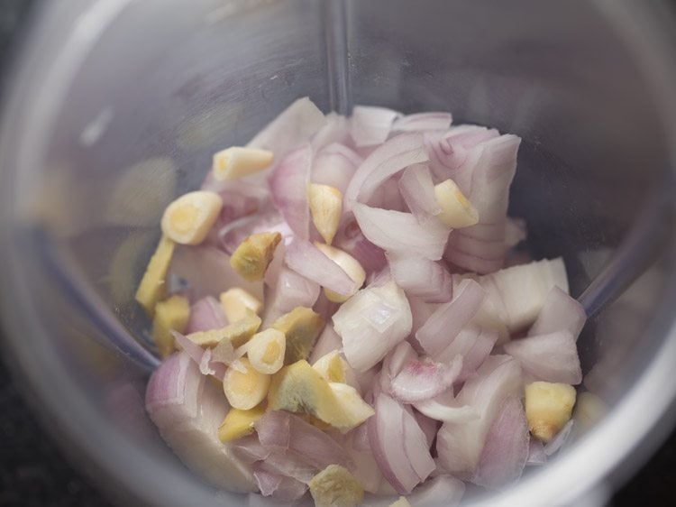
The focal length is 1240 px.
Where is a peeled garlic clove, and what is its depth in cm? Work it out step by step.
Pixel: (240, 162)
Opposite edges: (212, 168), (273, 155)
Apparent size = √((273 − 212)² + (168 − 155)²) = 62 px
Real size ≈ 1.5 cm
Distance = focal length × real size ÷ apparent size = 1240 × 1.5 ÷ 62 = 30.0 cm
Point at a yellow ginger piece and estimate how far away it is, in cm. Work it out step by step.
Pixel: (315, 397)
Opposite edges: (272, 379), (367, 418)
Apparent size = √((367 − 272)² + (418 − 379)²) = 103 px
Real size ≈ 2.2 cm
Distance = focal length × real size ÷ apparent size = 1240 × 2.2 ÷ 103 = 26.5 cm
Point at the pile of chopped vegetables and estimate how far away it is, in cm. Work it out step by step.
Pixel: (360, 315)
Opposite edges: (143, 279), (576, 351)
Apparent size = √((576 − 143)² + (351 − 279)²) = 439 px
Real size ≈ 10.0 cm
Distance = focal length × real size ÷ apparent size = 1240 × 10.0 ÷ 439 = 28.2 cm
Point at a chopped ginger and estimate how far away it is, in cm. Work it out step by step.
Pixel: (155, 276)
Opposite edges: (146, 312), (168, 238)
Apparent size = √((168 − 146)² + (312 − 238)²) = 77 px
Real size ≈ 1.9 cm
Distance = focal length × real size ÷ apparent size = 1240 × 1.9 ÷ 77 = 30.6 cm
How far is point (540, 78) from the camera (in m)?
0.278
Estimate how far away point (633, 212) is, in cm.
26.2
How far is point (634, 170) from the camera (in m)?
0.257
